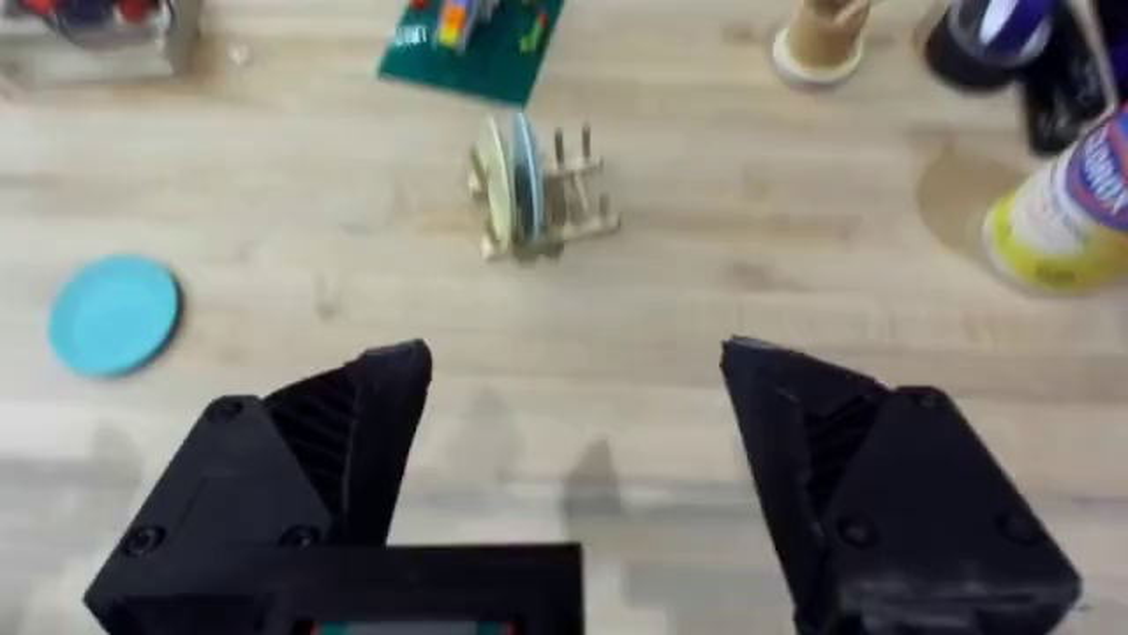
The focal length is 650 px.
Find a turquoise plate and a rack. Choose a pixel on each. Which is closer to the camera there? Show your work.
Turquoise plate: at (115, 314), depth ≈ 58.5 cm
Rack: at (531, 184), depth ≈ 49.8 cm
Comparison: 49.8 < 58.5
Closer: rack
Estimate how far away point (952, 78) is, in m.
0.64
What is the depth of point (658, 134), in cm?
63.5
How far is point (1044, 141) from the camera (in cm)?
61.0
